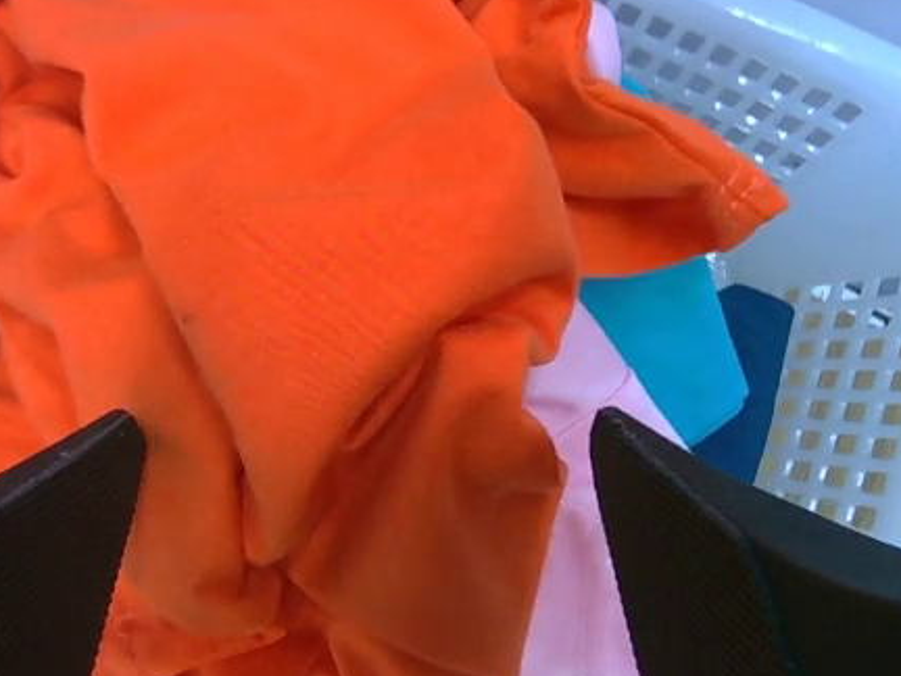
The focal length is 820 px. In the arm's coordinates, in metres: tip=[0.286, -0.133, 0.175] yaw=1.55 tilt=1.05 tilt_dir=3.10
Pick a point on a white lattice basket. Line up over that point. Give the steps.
White lattice basket: at (889, 218)
Spot straight below the gripper: (360, 434)
Offset right in the picture ≈ 0.168 m
Offset up in the picture ≈ 0.070 m
Picture right, in the arm's axes = (cos(yaw), sin(yaw)) = (cos(1.55), sin(1.55)) = (0.021, 1.000)
Picture up, in the arm's axes = (-sin(yaw), cos(yaw)) = (-1.000, 0.021)
Move = offset right × picture right + offset up × picture up = 0.168 × (0.021, 1.000) + 0.070 × (-1.000, 0.021) = (-0.066, 0.169) m
New position = tip + move = (0.286, -0.133) + (-0.066, 0.169) = (0.220, 0.036) m
Length of the move = √((-0.066)² + 0.169²) = 0.181 m
Already lined up (within 0.02 m)? 0.181 ≥ 0.02, so no
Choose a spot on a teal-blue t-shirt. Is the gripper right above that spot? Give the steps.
Teal-blue t-shirt: at (670, 343)
Spot straight below the gripper: (360, 434)
Offset right in the picture ≈ 0.098 m
Offset up in the picture ≈ 0.032 m
Picture right, in the arm's axes = (cos(yaw), sin(yaw)) = (cos(1.55), sin(1.55)) = (0.021, 1.000)
Picture up, in the arm's axes = (-sin(yaw), cos(yaw)) = (-1.000, 0.021)
Move = offset right × picture right + offset up × picture up = 0.098 × (0.021, 1.000) + 0.032 × (-1.000, 0.021) = (-0.030, 0.099) m
New position = tip + move = (0.286, -0.133) + (-0.030, 0.099) = (0.256, -0.034) m
Length of the move = √((-0.030)² + 0.099²) = 0.103 m
Lined up (within 0.02 m)? 0.103 ≥ 0.02, so no
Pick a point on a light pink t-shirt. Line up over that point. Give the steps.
Light pink t-shirt: at (607, 656)
Spot straight below the gripper: (360, 434)
Offset right in the picture ≈ 0.064 m
Offset up in the picture ≈ -0.055 m
Picture right, in the arm's axes = (cos(yaw), sin(yaw)) = (cos(1.55), sin(1.55)) = (0.021, 1.000)
Picture up, in the arm's axes = (-sin(yaw), cos(yaw)) = (-1.000, 0.021)
Move = offset right × picture right + offset up × picture up = 0.064 × (0.021, 1.000) + (-0.055) × (-1.000, 0.021) = (0.056, 0.063) m
New position = tip + move = (0.286, -0.133) + (0.056, 0.063) = (0.342, -0.070) m
Length of the move = √(0.056² + 0.063²) = 0.084 m
Already lined up (within 0.02 m)? 0.084 ≥ 0.02, so no
